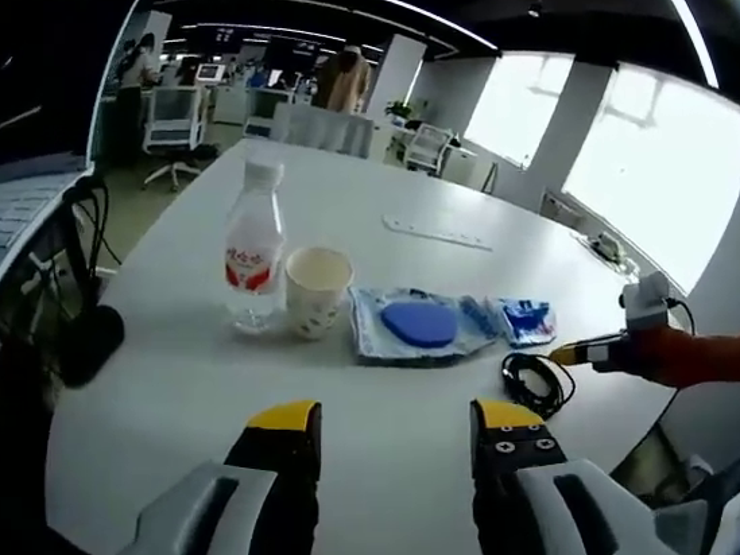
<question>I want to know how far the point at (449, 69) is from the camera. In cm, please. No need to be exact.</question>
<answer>453 centimetres</answer>
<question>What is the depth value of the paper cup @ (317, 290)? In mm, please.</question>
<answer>245 millimetres</answer>
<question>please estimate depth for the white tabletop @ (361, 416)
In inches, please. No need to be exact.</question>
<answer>9 inches</answer>
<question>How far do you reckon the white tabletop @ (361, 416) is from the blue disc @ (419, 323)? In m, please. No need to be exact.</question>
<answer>0.15 metres</answer>
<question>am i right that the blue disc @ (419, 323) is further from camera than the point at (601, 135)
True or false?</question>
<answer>false</answer>
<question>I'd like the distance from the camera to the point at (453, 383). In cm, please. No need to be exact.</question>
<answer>30 centimetres</answer>
